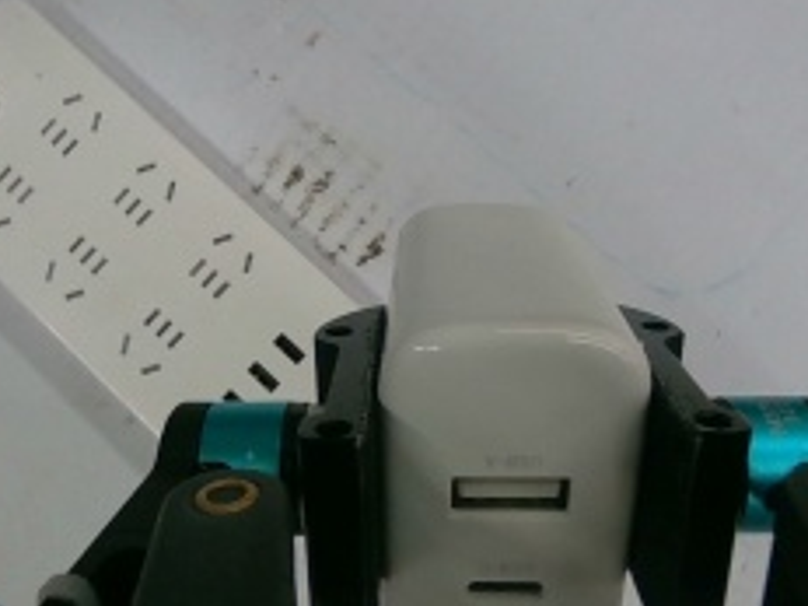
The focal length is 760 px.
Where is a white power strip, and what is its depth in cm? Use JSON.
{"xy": [75, 194], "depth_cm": 29.2}
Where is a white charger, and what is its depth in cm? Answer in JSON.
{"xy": [512, 355], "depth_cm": 8.1}
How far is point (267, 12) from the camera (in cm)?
32.6
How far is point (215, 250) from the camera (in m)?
0.286
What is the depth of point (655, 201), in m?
0.306
